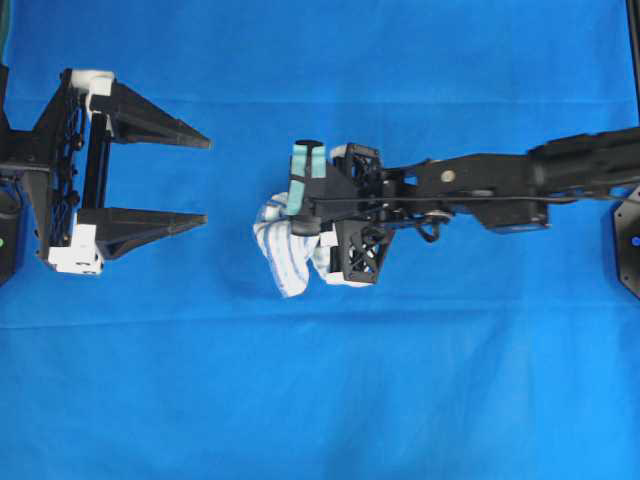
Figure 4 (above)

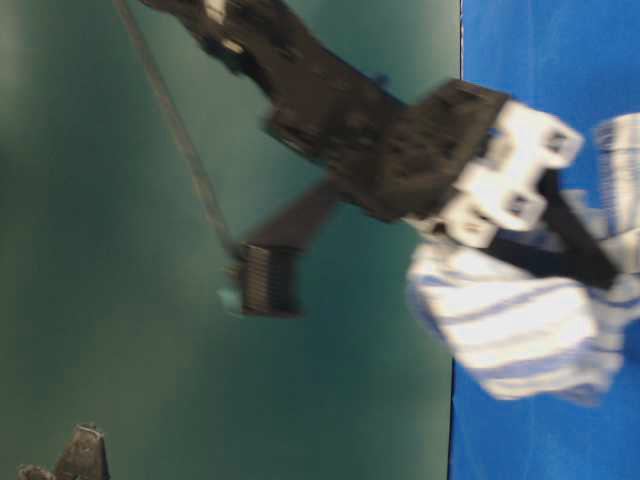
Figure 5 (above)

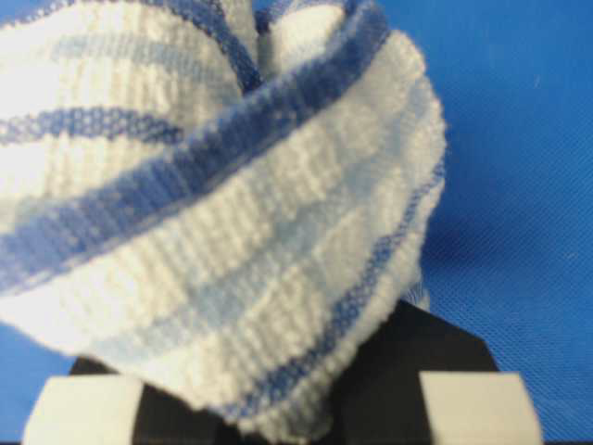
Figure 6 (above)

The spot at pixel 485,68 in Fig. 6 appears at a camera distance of 0.206 m.
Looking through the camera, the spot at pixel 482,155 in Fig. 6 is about 0.204 m away.
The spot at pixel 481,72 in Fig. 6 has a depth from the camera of 0.206 m.
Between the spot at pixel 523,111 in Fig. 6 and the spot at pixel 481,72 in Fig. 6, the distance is 0.019 m.
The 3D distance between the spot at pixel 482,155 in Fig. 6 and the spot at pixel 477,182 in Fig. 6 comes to 0.009 m.
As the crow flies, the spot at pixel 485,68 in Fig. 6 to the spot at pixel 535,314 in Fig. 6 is 0.085 m.
